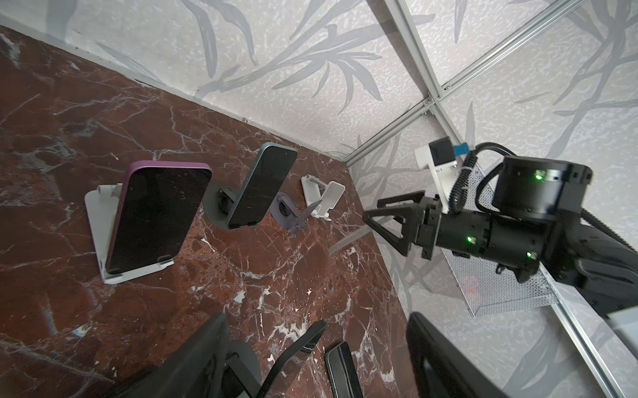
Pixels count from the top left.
1. Judging by the camera image, is 'the gripper is not to the right of the purple phone seen at column 155, row 220' true or false?
False.
2. If you covered the right half of this photo with your hand, would most of the purple phone seen at column 155, row 220 still be visible?
Yes.
